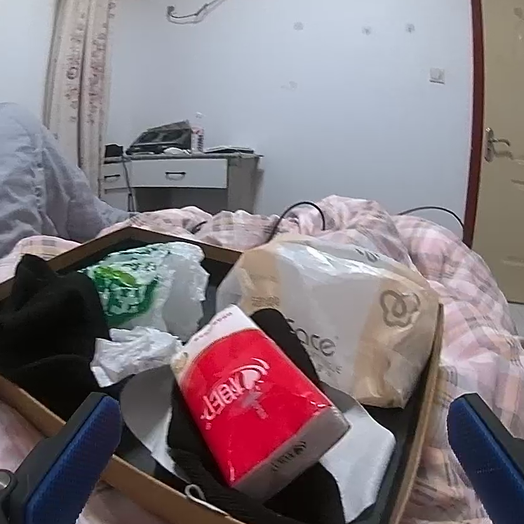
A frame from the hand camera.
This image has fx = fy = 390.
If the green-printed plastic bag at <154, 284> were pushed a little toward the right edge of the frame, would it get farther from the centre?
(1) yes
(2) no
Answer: (2) no
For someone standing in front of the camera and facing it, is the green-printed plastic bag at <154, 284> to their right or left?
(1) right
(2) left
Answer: (1) right
